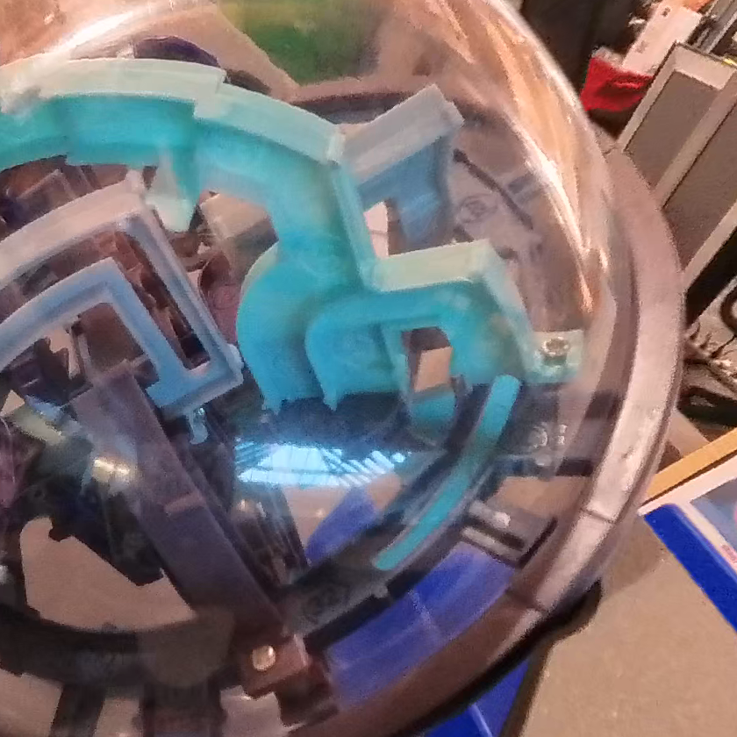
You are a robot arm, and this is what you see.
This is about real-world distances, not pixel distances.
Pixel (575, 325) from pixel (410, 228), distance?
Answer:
approximately 0.025 m
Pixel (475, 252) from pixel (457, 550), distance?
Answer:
approximately 0.038 m
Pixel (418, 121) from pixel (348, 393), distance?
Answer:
approximately 0.036 m
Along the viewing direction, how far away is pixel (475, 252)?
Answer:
approximately 0.100 m
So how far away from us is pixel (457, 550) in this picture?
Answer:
approximately 0.094 m
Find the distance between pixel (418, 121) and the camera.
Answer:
approximately 0.104 m
